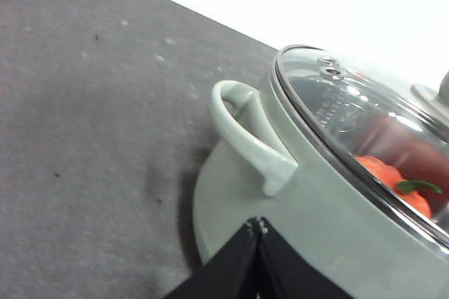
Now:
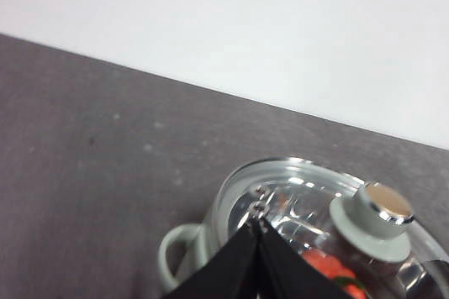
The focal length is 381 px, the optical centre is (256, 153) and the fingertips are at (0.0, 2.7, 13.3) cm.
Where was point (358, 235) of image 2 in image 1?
out of view
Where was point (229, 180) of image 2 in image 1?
[283, 55]
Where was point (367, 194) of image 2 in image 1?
out of view
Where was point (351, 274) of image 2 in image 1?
[416, 178]
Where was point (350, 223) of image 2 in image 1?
[441, 102]
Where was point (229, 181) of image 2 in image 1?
[284, 55]
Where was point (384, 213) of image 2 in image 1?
out of view
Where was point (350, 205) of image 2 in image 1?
[444, 79]
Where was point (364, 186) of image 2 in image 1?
out of view
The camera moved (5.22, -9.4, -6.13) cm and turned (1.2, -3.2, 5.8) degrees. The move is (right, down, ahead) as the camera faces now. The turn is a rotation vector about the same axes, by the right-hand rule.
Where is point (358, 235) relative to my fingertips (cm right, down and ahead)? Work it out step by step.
Match in image 1: out of view, so can't triangulate
Depth: about 28.3 cm
Right of the camera = (x - centre x) * depth / focal length = (358 - 256) * 28.3 / 381 = 7.6 cm
Down from the camera = (y - centre y) * depth / focal length = (235 - 153) * 28.3 / 381 = 6.1 cm
From the fingertips = (right, down, depth) - fingertips = (7.6, 6.1, 28.3) - (0.0, 2.7, 13.3) = (7.6, 3.4, 15.0) cm
Between the fingers? no
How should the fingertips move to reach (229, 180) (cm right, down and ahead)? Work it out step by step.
Match in image 1: (283, 55)
Lens distortion: small
Corrected for the turn = (283, 55) rotated by (-1.2, 3.2, -5.8) degrees = (295, 60)
Shift in y = 60 - 180 = -120 px
Pixels from centre = 60 - 153 = -93 px
Depth = (focal length * move down - pixels from centre * move ahead) / shift = (381 * (-9.4) - (-93) * (-6.13)) / (-120) = (-3581.4 - 570.09) / (-120) = -4151.49 / (-120) = 34.6 cm
Right of the camera = (x - centre x) * depth / focal length = (229 - 256) * 34.6 / 381 = -2.5 cm
Down from the camera = (y - centre y) * depth / focal length = (180 - 153) * 34.6 / 381 = 2.5 cm
From the fingertips = (right, down, depth) - fingertips = (-2.5, 2.5, 34.6) - (0.0, 2.7, 13.3) = (-2.5, -0.2, 21.3) cm
Between the fingers? no
